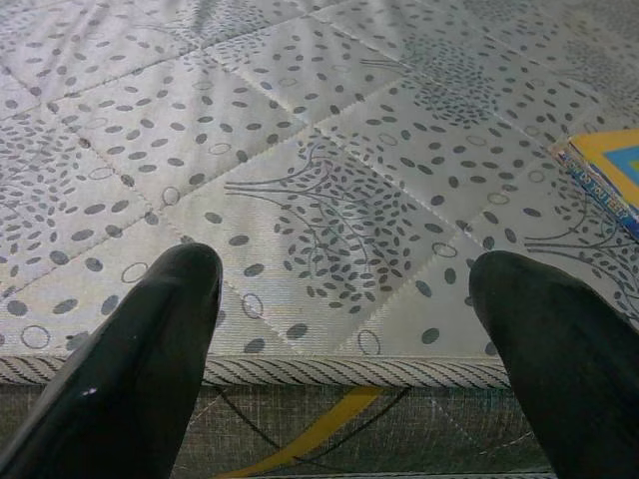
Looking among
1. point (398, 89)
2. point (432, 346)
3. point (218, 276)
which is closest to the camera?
point (218, 276)

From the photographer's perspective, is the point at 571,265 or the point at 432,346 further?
the point at 571,265

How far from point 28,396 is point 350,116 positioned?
147 millimetres

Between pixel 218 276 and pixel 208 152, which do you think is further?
pixel 208 152

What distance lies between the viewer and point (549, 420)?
0.073m

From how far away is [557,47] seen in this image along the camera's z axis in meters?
0.235

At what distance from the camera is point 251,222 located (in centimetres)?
13.9

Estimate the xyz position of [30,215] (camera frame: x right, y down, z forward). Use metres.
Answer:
(-0.098, -0.008, 0.133)

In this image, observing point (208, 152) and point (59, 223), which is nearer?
point (59, 223)

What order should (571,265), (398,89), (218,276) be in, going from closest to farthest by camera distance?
(218,276) < (571,265) < (398,89)

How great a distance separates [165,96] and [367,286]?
0.394 feet

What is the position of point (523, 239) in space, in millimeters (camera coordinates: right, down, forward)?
(71, 0, 146)

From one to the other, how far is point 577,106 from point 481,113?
5.4 cm

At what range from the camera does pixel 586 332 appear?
6.5 centimetres

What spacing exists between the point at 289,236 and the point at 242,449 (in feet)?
0.217

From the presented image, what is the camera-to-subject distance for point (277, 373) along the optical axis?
110mm

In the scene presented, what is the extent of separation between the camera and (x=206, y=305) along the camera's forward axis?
0.085 meters

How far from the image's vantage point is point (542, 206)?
0.157 m

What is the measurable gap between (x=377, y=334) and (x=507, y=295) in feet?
0.144

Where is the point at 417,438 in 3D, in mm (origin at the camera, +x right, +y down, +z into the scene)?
(27, 59, 120)

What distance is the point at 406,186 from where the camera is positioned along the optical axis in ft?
0.511

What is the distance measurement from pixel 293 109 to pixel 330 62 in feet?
0.138

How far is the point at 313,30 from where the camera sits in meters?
0.215
